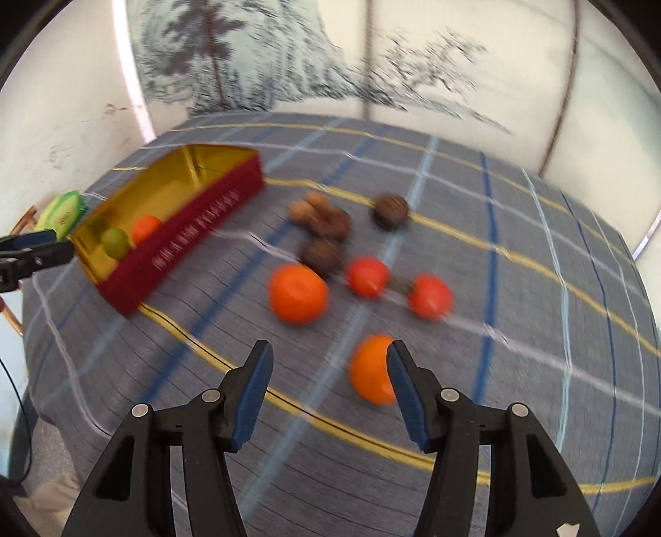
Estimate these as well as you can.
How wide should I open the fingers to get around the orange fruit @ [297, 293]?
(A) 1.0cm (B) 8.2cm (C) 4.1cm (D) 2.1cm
(C) 4.1cm

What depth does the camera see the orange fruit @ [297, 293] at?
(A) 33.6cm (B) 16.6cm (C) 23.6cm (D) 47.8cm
(B) 16.6cm

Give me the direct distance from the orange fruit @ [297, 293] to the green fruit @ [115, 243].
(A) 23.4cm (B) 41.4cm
(A) 23.4cm

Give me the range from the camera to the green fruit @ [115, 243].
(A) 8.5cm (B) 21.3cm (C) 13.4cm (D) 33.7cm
(B) 21.3cm

